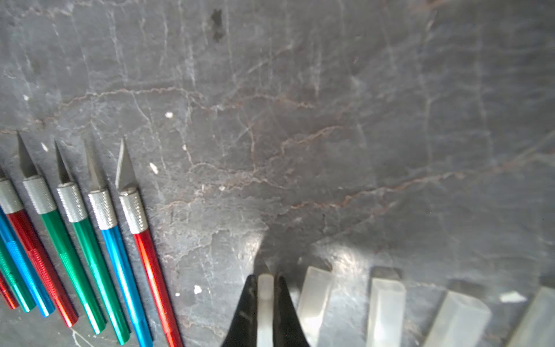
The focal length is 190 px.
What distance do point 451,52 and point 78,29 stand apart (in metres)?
0.135

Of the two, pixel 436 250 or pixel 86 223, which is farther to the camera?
pixel 86 223

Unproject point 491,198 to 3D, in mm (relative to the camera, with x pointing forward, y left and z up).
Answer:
(63, -73, -8)

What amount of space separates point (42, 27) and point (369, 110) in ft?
0.454

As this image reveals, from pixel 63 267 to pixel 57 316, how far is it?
2.49 inches

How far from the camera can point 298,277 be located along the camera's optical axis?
9.1 centimetres

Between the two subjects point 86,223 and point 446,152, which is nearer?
point 446,152

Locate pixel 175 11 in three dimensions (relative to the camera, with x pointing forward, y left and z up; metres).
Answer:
(0.069, 0.033, 0.054)

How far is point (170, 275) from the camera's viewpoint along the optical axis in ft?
0.369

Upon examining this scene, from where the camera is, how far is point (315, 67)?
0.211 ft

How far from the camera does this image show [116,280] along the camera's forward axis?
0.127m

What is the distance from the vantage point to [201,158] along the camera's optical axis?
3.33 inches

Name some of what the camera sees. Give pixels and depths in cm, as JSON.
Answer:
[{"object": "tabletop", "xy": [300, 120], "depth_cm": 7.0}]

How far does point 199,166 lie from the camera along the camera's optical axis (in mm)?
86

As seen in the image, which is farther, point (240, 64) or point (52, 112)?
point (52, 112)

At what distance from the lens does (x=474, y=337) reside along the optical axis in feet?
0.258

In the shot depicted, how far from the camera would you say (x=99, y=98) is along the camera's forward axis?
8.8cm

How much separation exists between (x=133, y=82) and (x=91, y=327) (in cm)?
18.7
